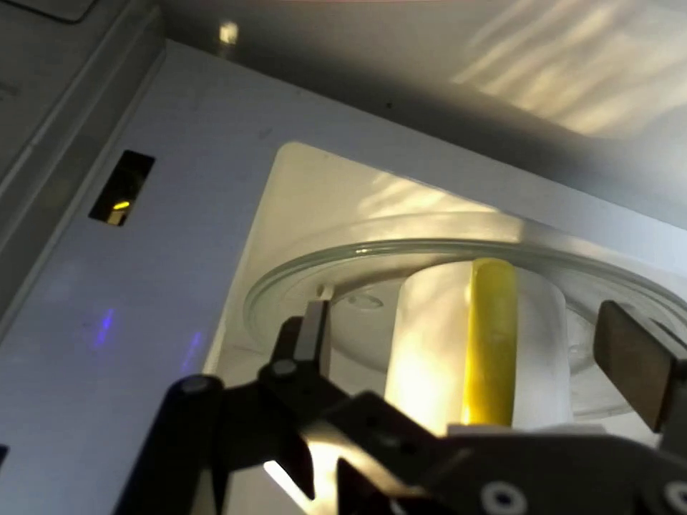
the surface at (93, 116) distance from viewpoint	145mm
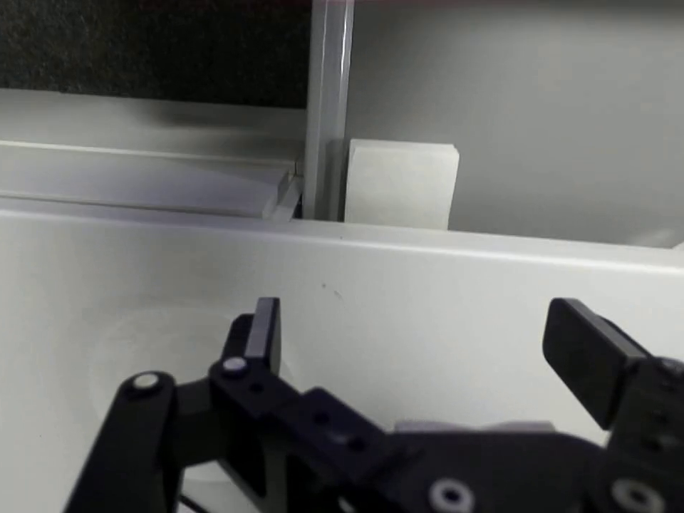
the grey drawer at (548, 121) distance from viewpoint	501mm
